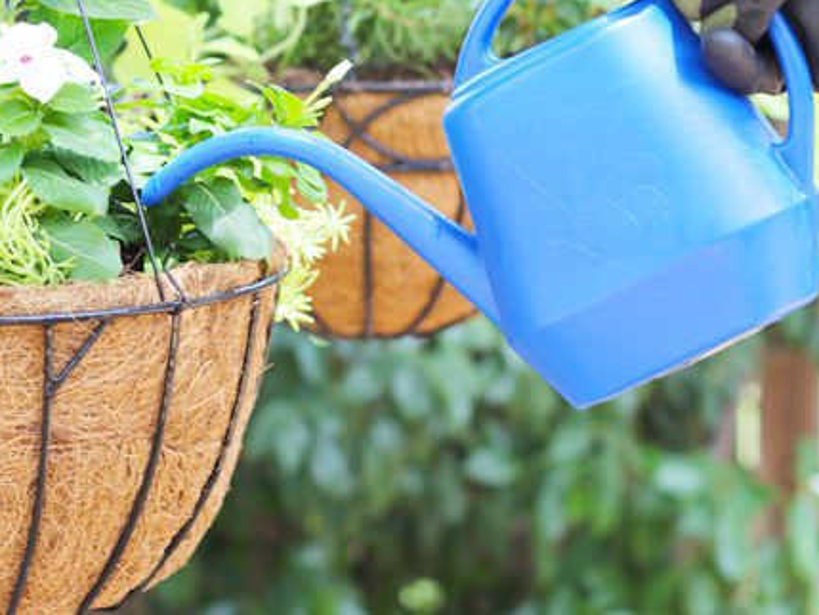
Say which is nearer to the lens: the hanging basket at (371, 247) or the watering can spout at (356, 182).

The watering can spout

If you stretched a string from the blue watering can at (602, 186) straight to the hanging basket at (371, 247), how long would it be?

1.5ft

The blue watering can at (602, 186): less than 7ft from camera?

Yep

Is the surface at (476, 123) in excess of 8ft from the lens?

Nope

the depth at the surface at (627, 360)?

4.0ft

